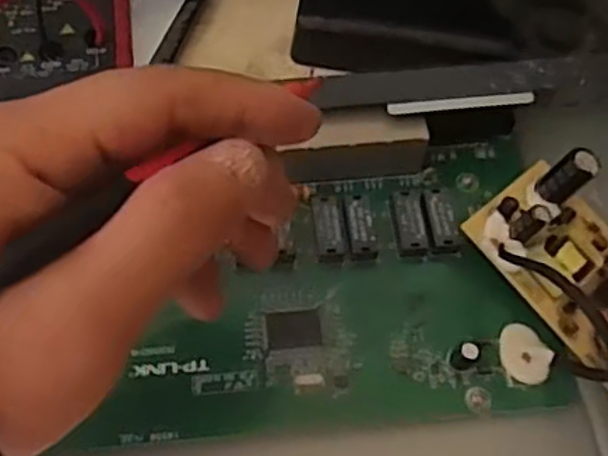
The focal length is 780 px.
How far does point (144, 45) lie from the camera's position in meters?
0.34

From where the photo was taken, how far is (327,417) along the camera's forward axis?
0.925 ft

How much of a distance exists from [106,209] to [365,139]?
0.15m

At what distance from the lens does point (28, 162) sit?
6.24 inches

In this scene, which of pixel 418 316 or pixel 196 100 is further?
pixel 418 316

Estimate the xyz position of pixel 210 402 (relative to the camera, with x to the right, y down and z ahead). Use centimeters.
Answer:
(-3.4, 6.1, 28.0)

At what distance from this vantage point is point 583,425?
0.931ft

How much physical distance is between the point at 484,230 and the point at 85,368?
0.17 metres

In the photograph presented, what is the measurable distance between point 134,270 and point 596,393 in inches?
7.57

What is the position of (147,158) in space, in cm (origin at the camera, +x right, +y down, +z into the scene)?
(-3.6, -1.6, 17.7)

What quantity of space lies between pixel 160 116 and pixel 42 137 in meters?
0.03

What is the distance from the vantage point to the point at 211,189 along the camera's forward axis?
0.563 ft

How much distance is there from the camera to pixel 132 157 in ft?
0.57

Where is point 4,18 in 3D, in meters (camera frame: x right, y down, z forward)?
(-0.122, -0.085, 0.303)

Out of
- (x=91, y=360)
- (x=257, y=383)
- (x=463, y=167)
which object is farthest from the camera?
(x=463, y=167)

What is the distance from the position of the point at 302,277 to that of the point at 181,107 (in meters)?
0.13

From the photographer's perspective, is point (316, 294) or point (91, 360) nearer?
point (91, 360)

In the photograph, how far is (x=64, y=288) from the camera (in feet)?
0.51

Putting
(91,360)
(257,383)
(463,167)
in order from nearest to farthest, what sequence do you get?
1. (91,360)
2. (257,383)
3. (463,167)

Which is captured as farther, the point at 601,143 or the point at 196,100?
the point at 601,143

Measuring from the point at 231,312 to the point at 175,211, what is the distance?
0.416ft

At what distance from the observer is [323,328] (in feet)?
0.95

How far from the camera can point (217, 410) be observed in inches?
11.03
